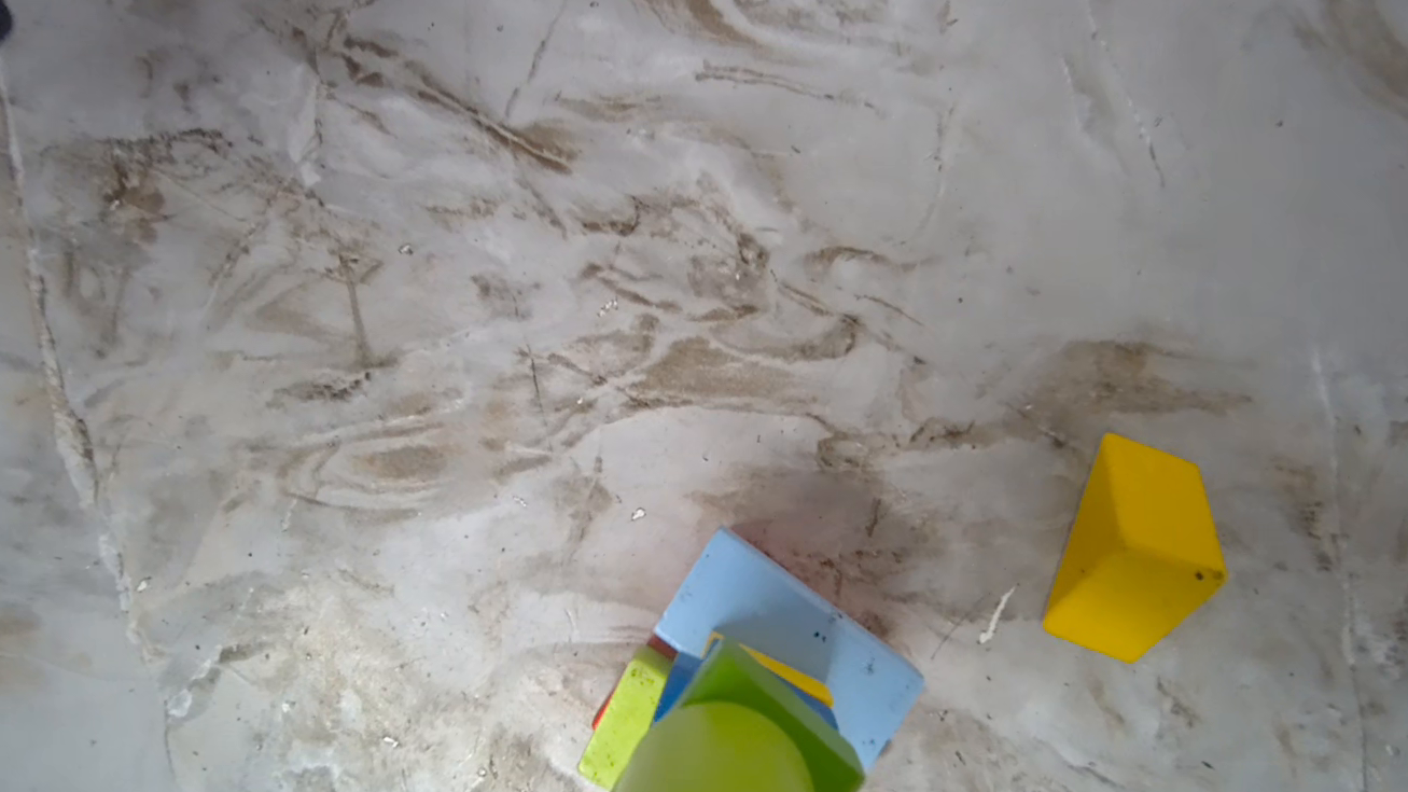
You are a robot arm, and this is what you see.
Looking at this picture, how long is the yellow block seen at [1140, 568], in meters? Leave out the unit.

0.057

